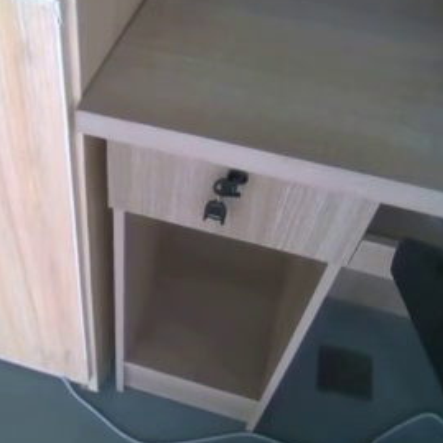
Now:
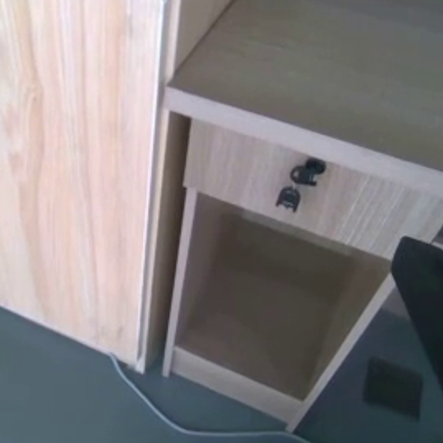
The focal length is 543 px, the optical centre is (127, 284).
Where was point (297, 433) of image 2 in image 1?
[257, 432]
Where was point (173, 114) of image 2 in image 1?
[87, 137]
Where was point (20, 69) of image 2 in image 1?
out of view
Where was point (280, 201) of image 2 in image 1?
[207, 215]
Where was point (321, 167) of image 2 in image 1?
[244, 178]
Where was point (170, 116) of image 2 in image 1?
[84, 139]
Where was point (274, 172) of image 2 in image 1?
[197, 186]
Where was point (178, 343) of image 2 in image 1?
[128, 358]
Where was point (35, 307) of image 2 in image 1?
out of view
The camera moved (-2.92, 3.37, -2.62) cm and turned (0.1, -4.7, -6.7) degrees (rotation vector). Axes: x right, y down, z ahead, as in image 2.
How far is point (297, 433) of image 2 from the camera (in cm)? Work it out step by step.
In image 1: (257, 432)
Lens distortion: small
Corrected for the turn = (257, 432) rotated by (-0.1, 4.7, 6.7) degrees = (286, 453)
Parallax in y = 453 - 433 = 20 px
Pixels from centre = 453 - 284 = 169 px
Depth = (focal length * move down - pixels from centre * move ahead) / parallax = (543 * 3.37 - 169 * (-2.62)) / 20 = (1829.91 - (-442.78)) / 20 = 2272.69 / 20 = 113.6 cm
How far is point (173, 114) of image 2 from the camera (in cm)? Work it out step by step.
In image 1: (87, 137)
Lens distortion: small
Corrected for the turn = (87, 137) rotated by (-0.1, 4.7, 6.7) degrees = (149, 137)
Parallax in x = 149 - 173 = -24 px
Pixels from centre = 149 - 127 = 22 px
Depth = (focal length * move right - pixels from centre * move ahead) / parallax = (543 * (-2.92) - 22 * (-2.62)) / (-24) = (-1585.56 - (-57.64)) / (-24) = -1527.92 / (-24) = 63.7 cm
